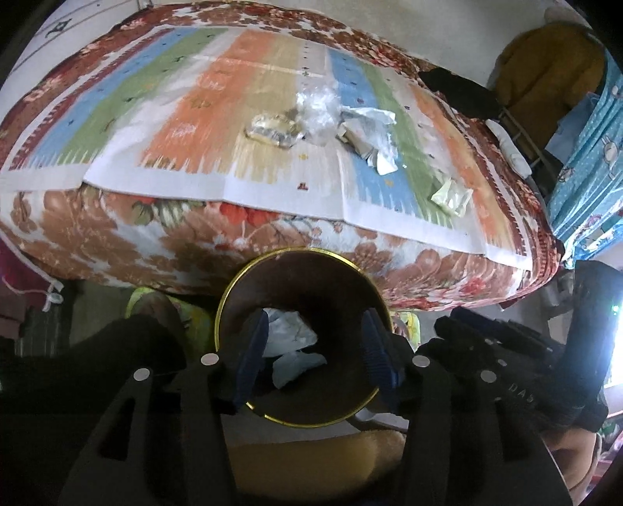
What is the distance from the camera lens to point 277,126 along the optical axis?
299mm

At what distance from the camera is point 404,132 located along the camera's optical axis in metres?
0.495

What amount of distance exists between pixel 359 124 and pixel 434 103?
71.9cm

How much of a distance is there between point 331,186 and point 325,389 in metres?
0.319

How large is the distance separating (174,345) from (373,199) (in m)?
0.350

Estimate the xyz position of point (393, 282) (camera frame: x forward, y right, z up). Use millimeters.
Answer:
(441, 151, -49)

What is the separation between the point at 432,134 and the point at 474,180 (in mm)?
178

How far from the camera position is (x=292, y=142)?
326 mm

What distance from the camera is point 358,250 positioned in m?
0.348

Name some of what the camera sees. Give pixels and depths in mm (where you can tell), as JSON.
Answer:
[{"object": "crumpled white plastic bag", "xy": [290, 332], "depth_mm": 430}, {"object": "clear plastic wad", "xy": [315, 107]}, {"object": "blue patterned curtain", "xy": [588, 155]}, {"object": "striped sheet", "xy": [202, 116], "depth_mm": 302}, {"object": "crinkled silvery wrapper", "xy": [272, 130], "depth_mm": 302}, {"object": "pale yellow packet", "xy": [451, 196], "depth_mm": 380}]

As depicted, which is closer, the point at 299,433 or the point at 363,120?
the point at 363,120

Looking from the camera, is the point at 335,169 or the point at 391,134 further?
the point at 391,134

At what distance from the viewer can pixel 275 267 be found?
13.65 inches

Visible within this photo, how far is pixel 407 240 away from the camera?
1.148ft

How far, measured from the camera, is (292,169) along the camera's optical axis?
0.308 meters

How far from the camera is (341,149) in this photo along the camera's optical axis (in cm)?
36.0

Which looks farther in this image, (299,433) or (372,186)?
(299,433)

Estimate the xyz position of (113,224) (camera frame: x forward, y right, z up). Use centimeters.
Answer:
(24.2, -27.8, 4.6)
